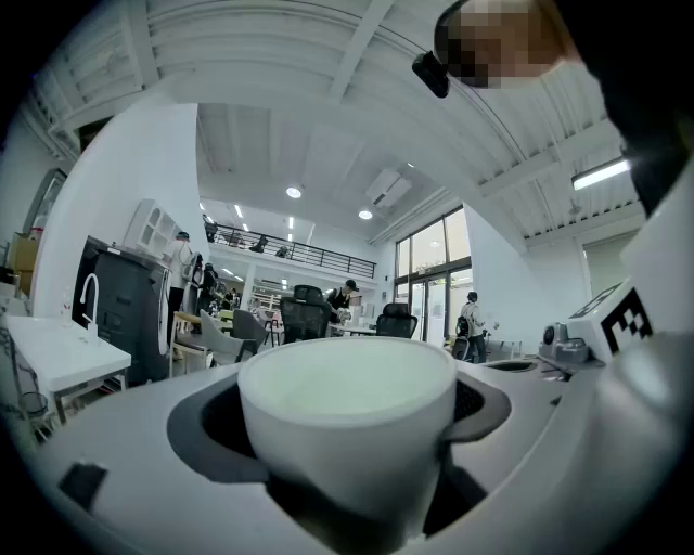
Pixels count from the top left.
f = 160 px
> In three-dimensional space, how far apart are the surface at <455, 350> and the surface at <367, 170> (centimeters)? Roughly is fine. Don't use digits.
five hundred ten centimetres
> Is the surface at <428, 304> set back farther from the camera than the surface at <246, 216>?
no
> Not the pixel distance, the real one: how far is the surface at <296, 129> from the surface at <428, 304> (centimeters)? Roughly is fine. Don't use digits.
six hundred twenty-seven centimetres
> Estimate the camera's range to the surface at <455, 350>. Answer in centimeters. Roughly is fine. Don't use digits.
one hundred ninety-four centimetres
> What's the 3D distance the surface at <246, 216> to the surface at <230, 338> (centimeters)? Roughly is fine. Don't use digits.
six hundred ninety-three centimetres
> Okay, how far behind the surface at <230, 338> does the surface at <367, 170> sit (centimeters)? Roughly is fine. Don't use digits.
three hundred fifty-seven centimetres
> So which is further, the surface at <296, 129> or the surface at <405, 279>?
the surface at <405, 279>
